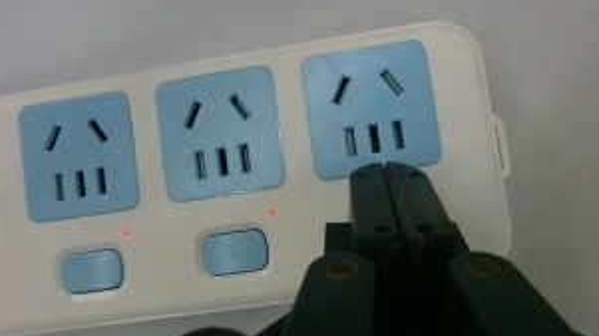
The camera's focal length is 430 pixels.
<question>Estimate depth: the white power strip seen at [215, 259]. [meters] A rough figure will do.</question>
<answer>0.12 m.</answer>
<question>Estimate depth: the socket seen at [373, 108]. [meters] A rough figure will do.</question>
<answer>0.12 m.</answer>
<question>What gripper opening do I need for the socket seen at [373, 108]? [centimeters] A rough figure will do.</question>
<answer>3 cm.</answer>
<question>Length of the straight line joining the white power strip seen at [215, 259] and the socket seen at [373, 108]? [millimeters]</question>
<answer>60 mm.</answer>
